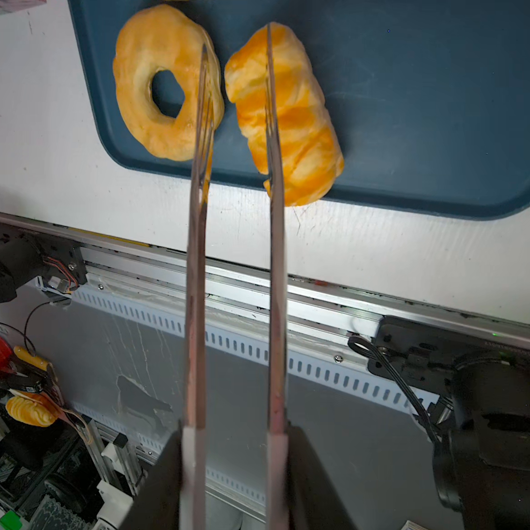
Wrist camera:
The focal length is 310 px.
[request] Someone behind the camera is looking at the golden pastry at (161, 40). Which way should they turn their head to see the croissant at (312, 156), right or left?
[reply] Right.
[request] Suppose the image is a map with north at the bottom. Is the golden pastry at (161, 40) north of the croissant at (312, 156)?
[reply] No.
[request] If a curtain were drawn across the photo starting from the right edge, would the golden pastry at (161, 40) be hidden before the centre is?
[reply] No.
